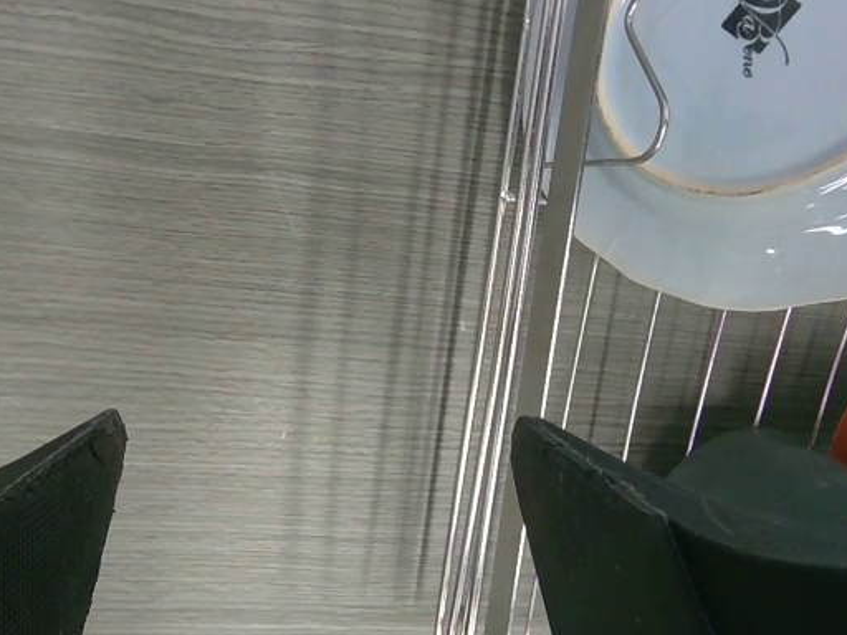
Q: How far forward until the jaws are level with the dish rack at 659,394? (Unit: cm)
A: roughly 8.6 cm
Q: hmm, the plate at 743,219... left of my hand or right?
A: right
Q: gripper to the dish rack at 659,394: go left or go right?
A: right
Q: How far forward along the gripper's axis does the plate at 743,219 sit relative to the gripper's fingertips? (Unit: cm)
A: roughly 6.2 cm
